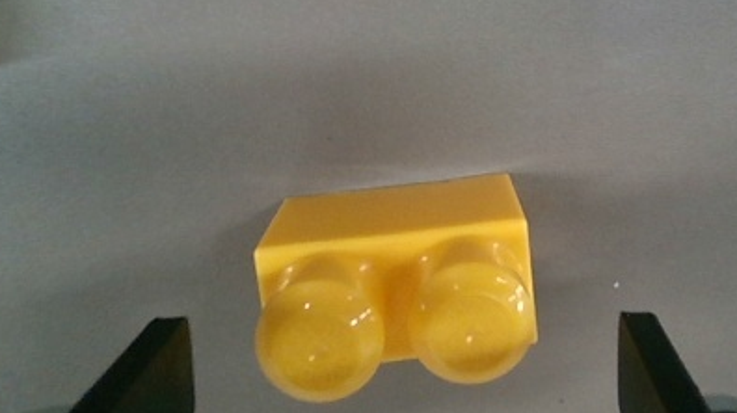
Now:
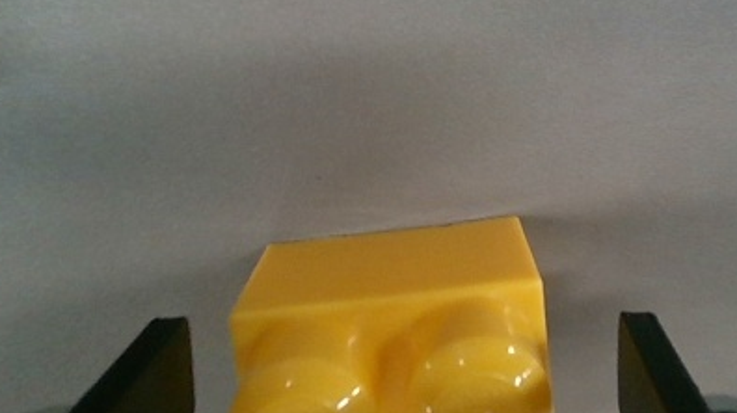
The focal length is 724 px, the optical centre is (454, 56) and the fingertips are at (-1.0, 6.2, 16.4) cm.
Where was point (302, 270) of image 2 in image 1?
[317, 216]
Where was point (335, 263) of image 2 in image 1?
[346, 210]
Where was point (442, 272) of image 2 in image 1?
[440, 216]
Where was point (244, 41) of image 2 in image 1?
[264, 16]
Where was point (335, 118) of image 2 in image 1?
[345, 85]
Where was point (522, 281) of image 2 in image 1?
[509, 222]
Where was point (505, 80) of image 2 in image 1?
[496, 51]
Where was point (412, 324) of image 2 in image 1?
[414, 258]
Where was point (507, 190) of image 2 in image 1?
[498, 150]
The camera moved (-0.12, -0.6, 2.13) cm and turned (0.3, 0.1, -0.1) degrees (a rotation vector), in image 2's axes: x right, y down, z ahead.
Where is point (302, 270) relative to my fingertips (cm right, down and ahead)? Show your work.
Match in image 1: (317, 216)
Lens distortion: small
Corrected for the turn = (317, 216) rotated by (-0.3, -0.1, 0.1) degrees = (315, 220)
Shift in y = 220 - 270 = -50 px
Pixels from centre = 220 - 56 = 164 px
Depth = (focal length * move down - pixels from centre * move ahead) / shift = (724 * (-0.6) - 164 * 2.13) / (-50) = (-434.4 - 349.32) / (-50) = -783.72 / (-50) = 15.7 cm
Right of the camera = (x - centre x) * depth / focal length = (302 - 454) * 15.7 / 724 = -3.3 cm
Down from the camera = (y - centre y) * depth / focal length = (270 - 56) * 15.7 / 724 = 4.6 cm
From the fingertips = (right, down, depth) - fingertips = (-3.3, 4.6, 15.7) - (-1.0, 6.2, 16.4) = (-2.3, -1.6, -0.7) cm
Would closing now pinch that exact spot? maybe
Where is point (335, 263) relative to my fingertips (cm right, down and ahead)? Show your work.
Match in image 1: (346, 210)
Lens distortion: small
Corrected for the turn = (346, 210) rotated by (-0.3, -0.1, 0.1) degrees = (344, 214)
Shift in y = 214 - 263 = -49 px
Pixels from centre = 214 - 56 = 158 px
Depth = (focal length * move down - pixels from centre * move ahead) / shift = (724 * (-0.6) - 158 * 2.13) / (-49) = (-434.4 - 336.54) / (-49) = -770.94 / (-49) = 15.7 cm
Right of the camera = (x - centre x) * depth / focal length = (335 - 454) * 15.7 / 724 = -2.6 cm
Down from the camera = (y - centre y) * depth / focal length = (263 - 56) * 15.7 / 724 = 4.5 cm
From the fingertips = (right, down, depth) - fingertips = (-2.6, 4.5, 15.7) - (-1.0, 6.2, 16.4) = (-1.6, -1.7, -0.7) cm
Would closing now pinch that exact spot? no
